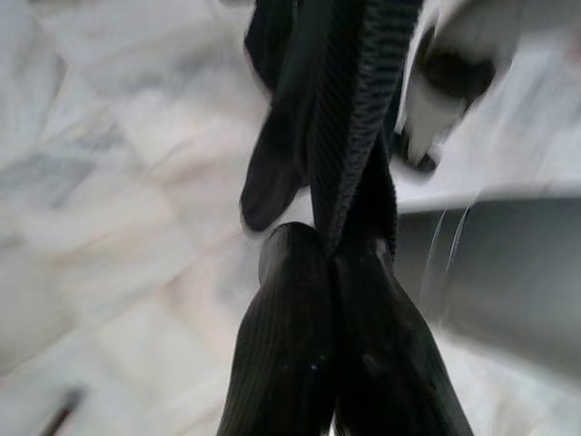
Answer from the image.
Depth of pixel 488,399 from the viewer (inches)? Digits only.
29.0

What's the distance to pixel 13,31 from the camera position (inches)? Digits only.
29.1

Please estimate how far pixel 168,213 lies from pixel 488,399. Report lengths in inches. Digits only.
29.1

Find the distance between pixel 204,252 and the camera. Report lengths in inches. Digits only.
28.0

